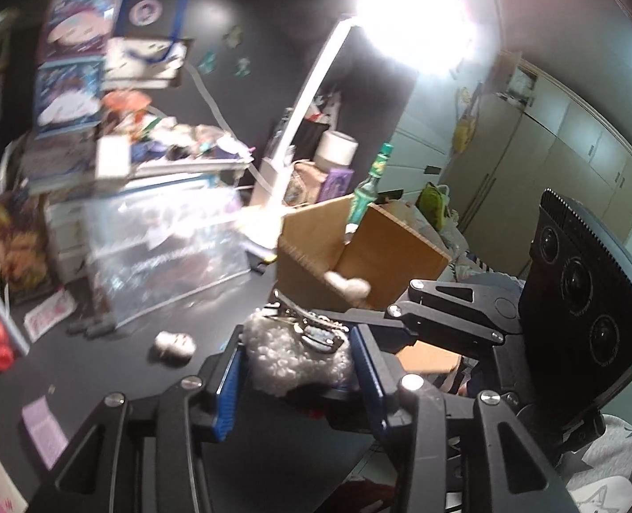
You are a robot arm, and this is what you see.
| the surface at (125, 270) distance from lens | 26.1 cm |
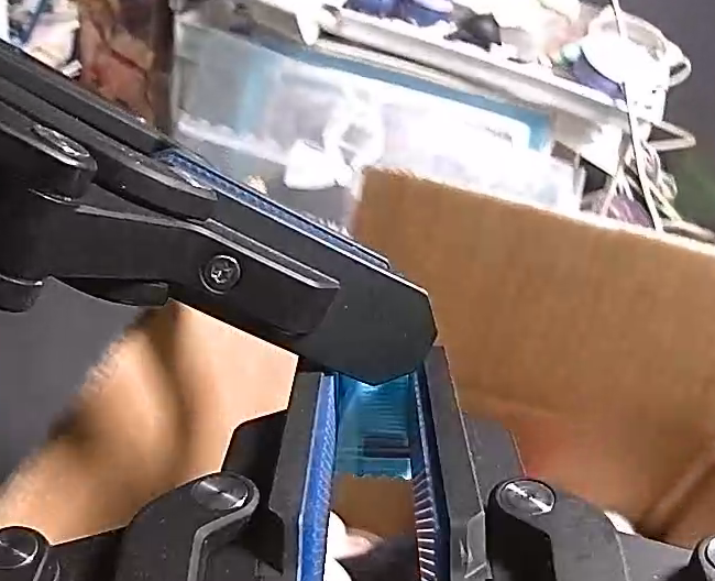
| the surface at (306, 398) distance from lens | 10.5 cm |
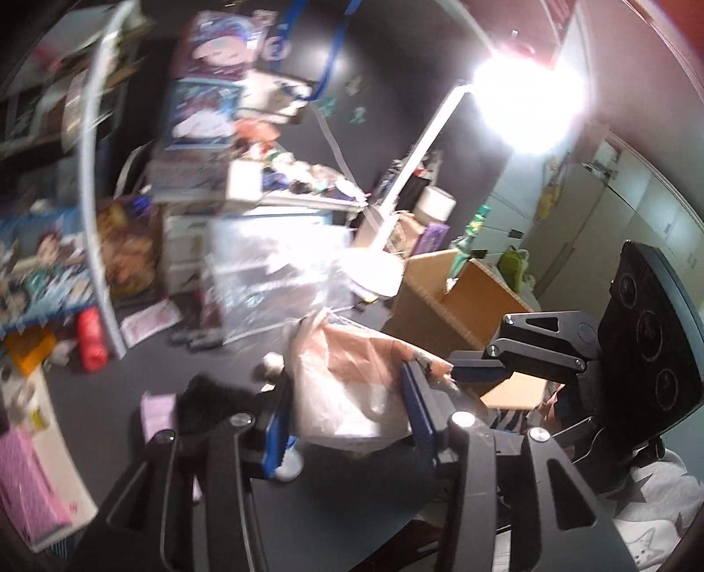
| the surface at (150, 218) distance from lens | 25.0 cm |
